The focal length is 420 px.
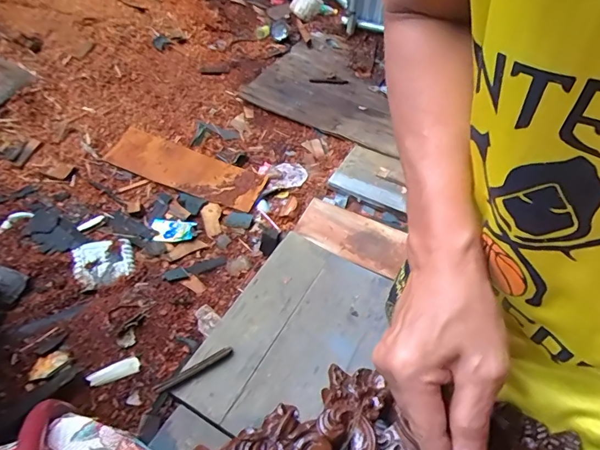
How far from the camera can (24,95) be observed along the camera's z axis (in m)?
1.810

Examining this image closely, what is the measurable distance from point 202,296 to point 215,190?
0.456 m

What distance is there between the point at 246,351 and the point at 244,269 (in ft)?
1.082

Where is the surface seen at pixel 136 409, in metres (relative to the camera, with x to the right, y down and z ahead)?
(-0.416, 0.470, 1.066)

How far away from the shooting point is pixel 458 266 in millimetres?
275

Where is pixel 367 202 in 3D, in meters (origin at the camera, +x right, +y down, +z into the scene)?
(0.250, -0.085, 1.559)

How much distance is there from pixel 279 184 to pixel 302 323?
2.097ft

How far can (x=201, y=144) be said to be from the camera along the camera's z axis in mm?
1755

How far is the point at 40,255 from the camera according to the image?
4.442 feet

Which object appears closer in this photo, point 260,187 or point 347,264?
point 347,264

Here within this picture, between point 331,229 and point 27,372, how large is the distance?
97.2cm

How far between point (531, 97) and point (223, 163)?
158.0cm

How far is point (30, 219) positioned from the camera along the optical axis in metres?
1.465

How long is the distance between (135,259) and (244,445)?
3.912 feet

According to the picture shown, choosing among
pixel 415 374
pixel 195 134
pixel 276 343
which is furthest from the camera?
pixel 195 134

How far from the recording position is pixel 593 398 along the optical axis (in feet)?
0.991

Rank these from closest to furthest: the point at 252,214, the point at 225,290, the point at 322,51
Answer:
1. the point at 225,290
2. the point at 252,214
3. the point at 322,51

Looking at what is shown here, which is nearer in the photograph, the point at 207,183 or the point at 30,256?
the point at 30,256

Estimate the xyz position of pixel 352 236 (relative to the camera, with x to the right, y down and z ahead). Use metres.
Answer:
(0.180, 0.039, 1.437)

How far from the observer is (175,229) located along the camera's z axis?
1.456 metres

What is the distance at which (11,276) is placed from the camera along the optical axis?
4.227 ft

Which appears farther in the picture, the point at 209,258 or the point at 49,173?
the point at 49,173

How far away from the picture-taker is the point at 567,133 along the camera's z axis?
201 mm
